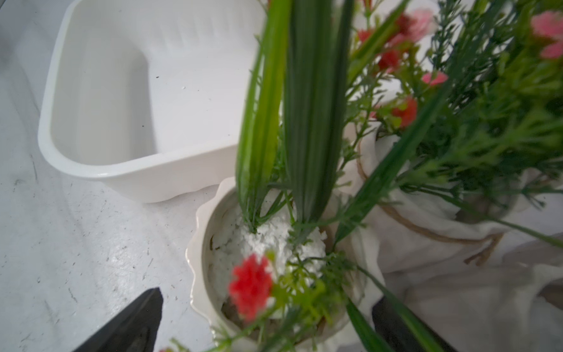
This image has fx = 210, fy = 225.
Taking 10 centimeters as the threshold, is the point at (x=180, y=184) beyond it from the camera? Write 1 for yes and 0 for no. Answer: 1
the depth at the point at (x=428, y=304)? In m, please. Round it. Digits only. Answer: 0.16
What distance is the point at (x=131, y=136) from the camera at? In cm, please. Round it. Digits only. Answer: 21
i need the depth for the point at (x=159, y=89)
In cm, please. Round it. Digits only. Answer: 25
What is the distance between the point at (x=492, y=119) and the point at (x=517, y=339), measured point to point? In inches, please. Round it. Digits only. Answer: 7
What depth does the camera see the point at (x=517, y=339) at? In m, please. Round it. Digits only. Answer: 0.15
